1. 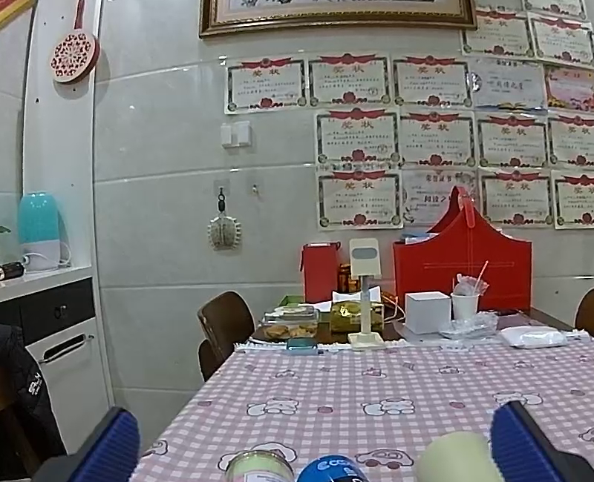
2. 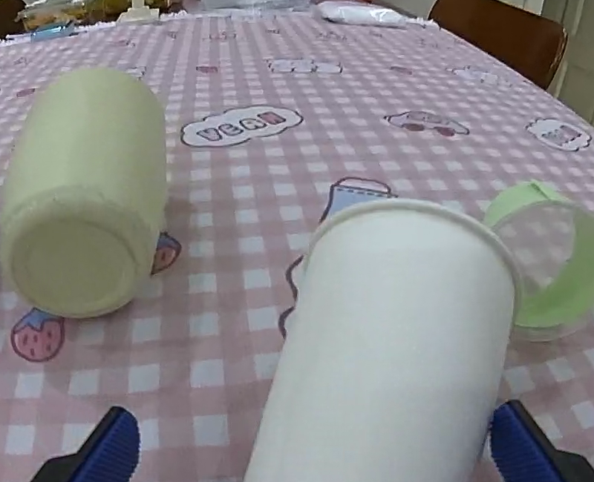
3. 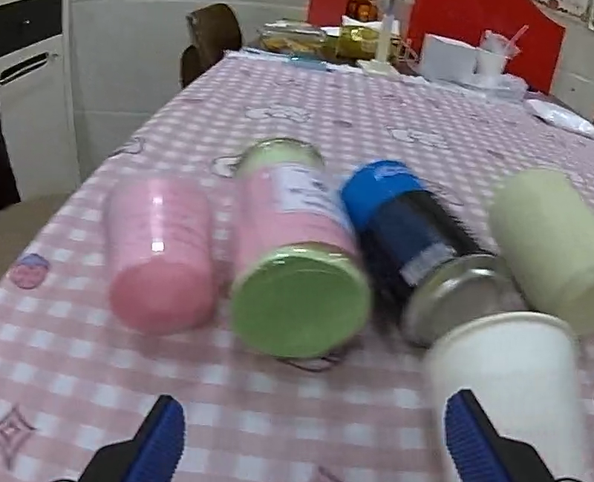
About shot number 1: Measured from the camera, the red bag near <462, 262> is 1.3 m away.
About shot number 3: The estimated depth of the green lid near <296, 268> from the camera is 0.2 m.
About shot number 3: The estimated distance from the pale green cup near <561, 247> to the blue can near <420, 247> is 0.1 m.
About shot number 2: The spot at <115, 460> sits 0.1 m from the camera.
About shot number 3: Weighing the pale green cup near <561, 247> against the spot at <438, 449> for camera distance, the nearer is the spot at <438, 449>.
